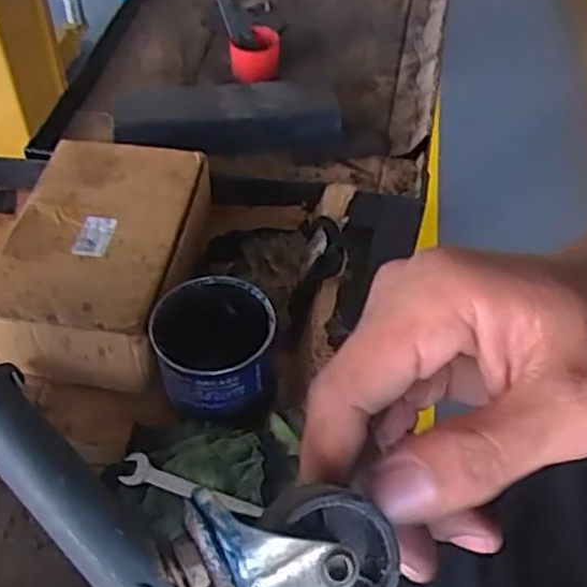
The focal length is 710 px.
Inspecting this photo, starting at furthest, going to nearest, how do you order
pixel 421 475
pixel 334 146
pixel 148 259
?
pixel 334 146 → pixel 148 259 → pixel 421 475

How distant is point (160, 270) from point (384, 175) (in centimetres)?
33.1

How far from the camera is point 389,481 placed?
0.202 m

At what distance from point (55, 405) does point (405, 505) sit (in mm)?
499

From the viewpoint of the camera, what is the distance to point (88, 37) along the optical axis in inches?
95.59

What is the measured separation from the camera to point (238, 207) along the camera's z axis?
78.7 centimetres

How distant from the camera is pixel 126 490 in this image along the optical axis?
1.798ft

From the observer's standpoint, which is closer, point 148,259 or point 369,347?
point 369,347

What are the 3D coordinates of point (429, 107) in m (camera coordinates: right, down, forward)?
(0.166, -0.226, 0.897)

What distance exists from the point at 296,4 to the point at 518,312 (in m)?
0.994

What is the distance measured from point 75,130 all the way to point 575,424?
783 mm

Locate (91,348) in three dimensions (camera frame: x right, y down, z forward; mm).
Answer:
(-174, 47, 605)

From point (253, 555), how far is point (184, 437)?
1.398 ft

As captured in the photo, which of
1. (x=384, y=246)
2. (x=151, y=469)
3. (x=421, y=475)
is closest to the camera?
(x=421, y=475)

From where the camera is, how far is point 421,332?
0.683 feet

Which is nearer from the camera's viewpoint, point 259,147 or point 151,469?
point 151,469

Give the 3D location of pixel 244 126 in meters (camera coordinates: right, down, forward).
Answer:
(-0.058, -0.196, 0.848)

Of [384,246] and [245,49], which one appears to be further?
[245,49]

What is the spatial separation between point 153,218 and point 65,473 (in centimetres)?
52.6

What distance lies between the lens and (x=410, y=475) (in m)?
0.201

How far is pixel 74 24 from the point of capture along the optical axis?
7.774ft

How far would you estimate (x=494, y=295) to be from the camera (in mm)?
211

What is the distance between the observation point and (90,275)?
2.069ft
